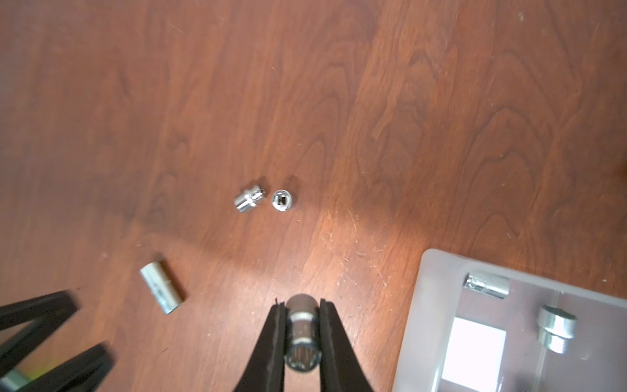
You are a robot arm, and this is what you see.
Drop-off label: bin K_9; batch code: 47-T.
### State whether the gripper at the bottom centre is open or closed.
The gripper is closed around a metal piece.

### Is the camera closer to pixel [308, 379] than to the standing socket @ [281, 200]? Return JSON.
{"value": true}

### From the camera, how far is the fatter boxed socket @ [555, 327], in m? Roughly is fine. Return JSON.
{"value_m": 0.15}

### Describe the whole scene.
A reddish-brown wooden table has a few small metal cylindrical pieces scattered on it. A grey tray at the lower right holds more metal pieces and a white rectangle. Dark gripper fingers at the bottom hold another shiny piece, and other dark, blurry parts reach in from the lower left.

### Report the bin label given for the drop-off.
The drop-off label is bin K_9.

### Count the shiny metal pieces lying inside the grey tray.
Two pieces

